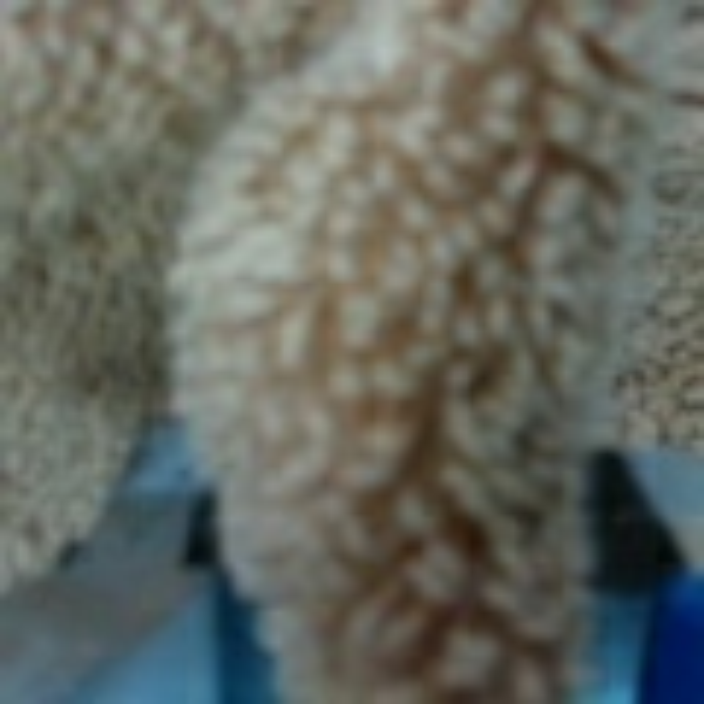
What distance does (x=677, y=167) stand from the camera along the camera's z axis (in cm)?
8.2

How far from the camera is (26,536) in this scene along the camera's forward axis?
0.404 ft

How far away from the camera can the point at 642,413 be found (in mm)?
98

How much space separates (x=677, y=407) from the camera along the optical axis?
0.097m

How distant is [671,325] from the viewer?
0.303ft

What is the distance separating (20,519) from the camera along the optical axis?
4.87 inches

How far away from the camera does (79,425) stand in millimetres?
125
